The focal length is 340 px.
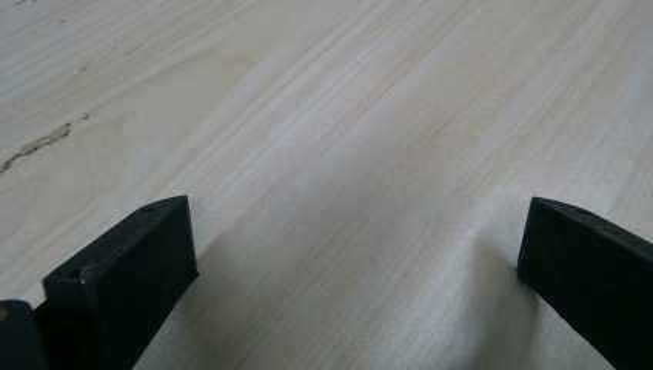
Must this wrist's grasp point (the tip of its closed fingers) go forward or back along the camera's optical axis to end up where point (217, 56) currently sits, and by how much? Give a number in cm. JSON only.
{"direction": "forward", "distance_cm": 2.4}

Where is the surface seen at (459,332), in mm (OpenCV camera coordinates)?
(36, 40, 91)

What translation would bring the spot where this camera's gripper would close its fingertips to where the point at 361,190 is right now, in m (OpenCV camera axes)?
(0.002, -0.006, -0.003)

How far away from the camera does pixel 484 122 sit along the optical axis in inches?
4.81

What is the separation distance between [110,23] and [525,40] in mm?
180

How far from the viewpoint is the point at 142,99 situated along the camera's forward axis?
0.418ft

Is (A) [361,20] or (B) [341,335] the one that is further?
(A) [361,20]

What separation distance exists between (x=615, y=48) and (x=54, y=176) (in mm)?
221

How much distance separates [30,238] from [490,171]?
150mm

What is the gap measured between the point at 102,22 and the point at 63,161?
7.1cm

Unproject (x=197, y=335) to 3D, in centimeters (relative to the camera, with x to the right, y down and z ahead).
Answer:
(-3.5, 4.1, 9.1)

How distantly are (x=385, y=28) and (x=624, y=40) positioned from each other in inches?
3.95

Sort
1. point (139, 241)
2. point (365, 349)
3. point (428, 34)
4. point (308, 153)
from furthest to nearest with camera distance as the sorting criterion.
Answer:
1. point (428, 34)
2. point (308, 153)
3. point (365, 349)
4. point (139, 241)

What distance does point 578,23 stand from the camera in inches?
5.71

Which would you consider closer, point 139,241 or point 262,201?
point 139,241

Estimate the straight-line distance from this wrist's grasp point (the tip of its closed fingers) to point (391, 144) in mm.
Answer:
26

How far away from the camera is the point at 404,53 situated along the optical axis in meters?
0.138

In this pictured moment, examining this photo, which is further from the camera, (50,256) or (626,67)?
(626,67)

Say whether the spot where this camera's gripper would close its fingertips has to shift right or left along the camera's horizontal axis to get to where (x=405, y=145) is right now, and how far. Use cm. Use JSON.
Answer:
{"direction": "right", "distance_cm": 1.8}

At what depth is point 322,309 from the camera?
0.094m

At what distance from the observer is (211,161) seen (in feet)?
0.378

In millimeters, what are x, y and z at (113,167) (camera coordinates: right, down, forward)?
(-73, -6, 114)

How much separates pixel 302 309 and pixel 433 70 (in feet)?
0.337

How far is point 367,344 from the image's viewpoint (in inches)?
3.55

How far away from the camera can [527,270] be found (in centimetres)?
9.3

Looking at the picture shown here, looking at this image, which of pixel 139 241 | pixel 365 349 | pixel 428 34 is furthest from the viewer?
pixel 428 34

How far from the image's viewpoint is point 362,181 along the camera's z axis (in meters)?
0.112
